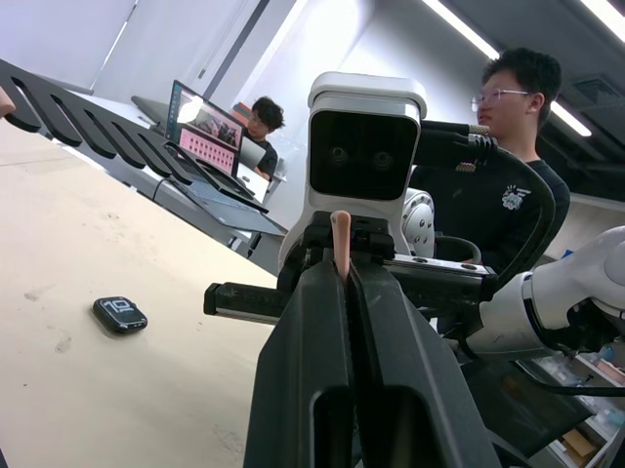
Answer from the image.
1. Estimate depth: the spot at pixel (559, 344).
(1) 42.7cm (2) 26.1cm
2
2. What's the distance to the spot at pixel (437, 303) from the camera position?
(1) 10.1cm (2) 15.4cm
2
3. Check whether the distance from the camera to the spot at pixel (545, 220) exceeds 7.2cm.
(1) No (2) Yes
2
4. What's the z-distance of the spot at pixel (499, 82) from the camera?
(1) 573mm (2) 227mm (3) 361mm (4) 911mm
4
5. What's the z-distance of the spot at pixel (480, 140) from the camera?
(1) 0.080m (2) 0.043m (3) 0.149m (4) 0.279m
3
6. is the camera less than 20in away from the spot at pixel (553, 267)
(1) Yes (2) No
1
